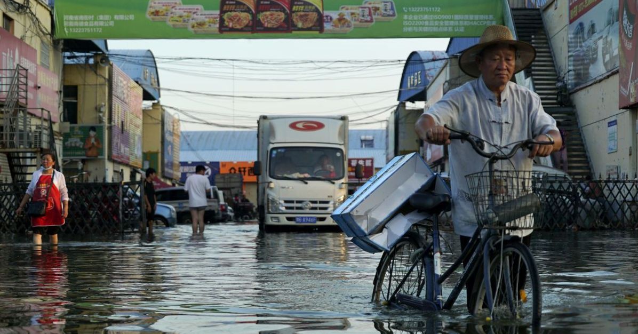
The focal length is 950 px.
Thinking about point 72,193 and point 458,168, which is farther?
point 72,193

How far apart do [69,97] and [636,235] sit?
30.5m

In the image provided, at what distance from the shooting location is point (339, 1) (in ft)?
105

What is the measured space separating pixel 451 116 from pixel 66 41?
1439 inches

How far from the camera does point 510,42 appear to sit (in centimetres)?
577

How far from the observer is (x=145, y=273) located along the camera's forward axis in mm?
10328

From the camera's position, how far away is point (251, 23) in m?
32.0

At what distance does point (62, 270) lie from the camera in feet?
35.1

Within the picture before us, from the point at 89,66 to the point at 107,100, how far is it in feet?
5.75

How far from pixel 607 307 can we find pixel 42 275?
596cm

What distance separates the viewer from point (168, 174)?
65375 mm

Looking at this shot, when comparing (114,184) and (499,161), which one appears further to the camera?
(114,184)

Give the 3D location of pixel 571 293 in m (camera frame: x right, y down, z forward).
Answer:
(2.05, 1.02, 7.70)

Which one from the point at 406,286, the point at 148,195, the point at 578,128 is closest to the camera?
the point at 406,286

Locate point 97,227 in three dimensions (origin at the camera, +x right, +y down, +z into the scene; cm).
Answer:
(-549, 150, 2353)

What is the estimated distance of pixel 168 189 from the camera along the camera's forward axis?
37.5 meters

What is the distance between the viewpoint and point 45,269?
1087 centimetres

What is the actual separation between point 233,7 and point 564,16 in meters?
11.6

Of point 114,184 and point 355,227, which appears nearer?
point 355,227

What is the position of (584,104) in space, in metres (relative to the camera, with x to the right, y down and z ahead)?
(8.71, -2.06, 31.14)

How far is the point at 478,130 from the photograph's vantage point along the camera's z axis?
5.82 meters

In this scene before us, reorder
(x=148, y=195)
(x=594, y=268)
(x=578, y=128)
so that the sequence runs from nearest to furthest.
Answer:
(x=594, y=268) → (x=148, y=195) → (x=578, y=128)

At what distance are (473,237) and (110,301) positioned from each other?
3.07 metres
